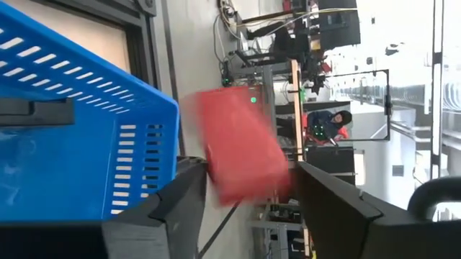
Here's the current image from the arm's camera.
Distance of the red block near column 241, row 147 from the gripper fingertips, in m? 0.013
